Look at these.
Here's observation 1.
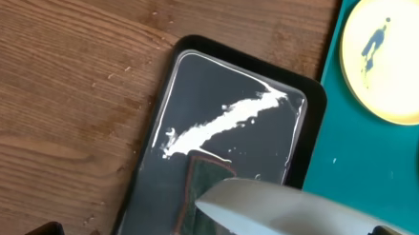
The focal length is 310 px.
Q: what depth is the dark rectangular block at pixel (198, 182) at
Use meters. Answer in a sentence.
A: Seen from the camera, the dark rectangular block at pixel (198, 182) lies at a depth of 0.358 m.
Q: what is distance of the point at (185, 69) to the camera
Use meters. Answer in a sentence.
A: The distance from the camera to the point at (185, 69) is 0.364 m.
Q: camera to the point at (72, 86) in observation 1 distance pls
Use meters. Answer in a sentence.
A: Along the camera's viewing axis, the point at (72, 86) in observation 1 is 0.348 m out.
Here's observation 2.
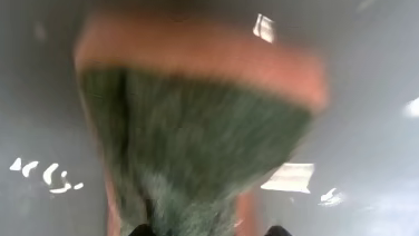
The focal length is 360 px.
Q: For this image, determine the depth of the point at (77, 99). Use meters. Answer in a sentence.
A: The camera sees the point at (77, 99) at a depth of 0.102 m.
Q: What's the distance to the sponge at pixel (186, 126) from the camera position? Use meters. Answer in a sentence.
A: From where the picture was taken, the sponge at pixel (186, 126) is about 0.088 m away.
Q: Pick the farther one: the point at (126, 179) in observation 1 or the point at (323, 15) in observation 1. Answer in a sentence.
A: Of the point at (126, 179) in observation 1 and the point at (323, 15) in observation 1, the one sitting further away is the point at (323, 15) in observation 1.
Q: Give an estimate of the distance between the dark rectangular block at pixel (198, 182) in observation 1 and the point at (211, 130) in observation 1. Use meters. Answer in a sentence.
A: The 3D distance between the dark rectangular block at pixel (198, 182) in observation 1 and the point at (211, 130) in observation 1 comes to 0.063 m.
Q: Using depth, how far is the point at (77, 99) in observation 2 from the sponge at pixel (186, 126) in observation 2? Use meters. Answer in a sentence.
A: The Euclidean distance from the point at (77, 99) in observation 2 to the sponge at pixel (186, 126) in observation 2 measures 0.035 m.
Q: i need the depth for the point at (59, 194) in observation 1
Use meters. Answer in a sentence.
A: The distance between the lens and the point at (59, 194) in observation 1 is 0.337 m.
